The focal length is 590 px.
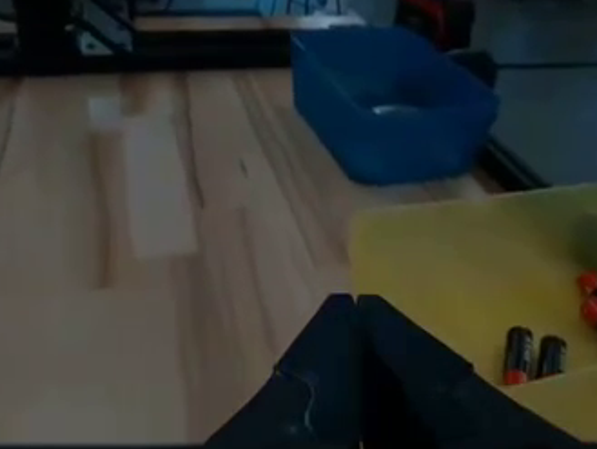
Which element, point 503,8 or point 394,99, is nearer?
point 394,99

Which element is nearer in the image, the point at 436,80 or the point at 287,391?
the point at 287,391

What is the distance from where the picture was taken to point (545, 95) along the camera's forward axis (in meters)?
2.703

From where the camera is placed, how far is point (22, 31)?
57.0 centimetres

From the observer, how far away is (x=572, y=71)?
9.823 ft

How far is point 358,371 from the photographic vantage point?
76 millimetres

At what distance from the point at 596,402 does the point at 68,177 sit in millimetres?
370

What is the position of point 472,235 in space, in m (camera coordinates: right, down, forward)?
(0.101, 0.006, 0.342)

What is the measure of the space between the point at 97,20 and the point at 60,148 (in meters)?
0.198

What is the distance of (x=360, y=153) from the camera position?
0.452 m

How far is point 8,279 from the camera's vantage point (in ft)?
1.137

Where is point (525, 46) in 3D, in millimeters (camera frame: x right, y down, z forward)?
(1244, -977, 3224)

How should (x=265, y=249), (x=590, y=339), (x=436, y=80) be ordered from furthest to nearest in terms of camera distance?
(x=436, y=80) > (x=265, y=249) > (x=590, y=339)

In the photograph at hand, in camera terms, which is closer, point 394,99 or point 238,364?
point 238,364

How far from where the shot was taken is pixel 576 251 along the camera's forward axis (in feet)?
1.242

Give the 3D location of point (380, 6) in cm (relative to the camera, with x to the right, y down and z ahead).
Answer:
(44.4, -118.8, 320.3)

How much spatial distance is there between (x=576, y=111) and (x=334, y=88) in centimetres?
248.1

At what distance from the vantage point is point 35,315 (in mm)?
324

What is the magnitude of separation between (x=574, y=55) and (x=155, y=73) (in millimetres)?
3127

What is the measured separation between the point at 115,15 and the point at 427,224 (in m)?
0.457

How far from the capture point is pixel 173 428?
0.276m

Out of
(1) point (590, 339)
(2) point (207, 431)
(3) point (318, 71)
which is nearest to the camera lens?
(2) point (207, 431)

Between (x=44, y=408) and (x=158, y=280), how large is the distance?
0.101m
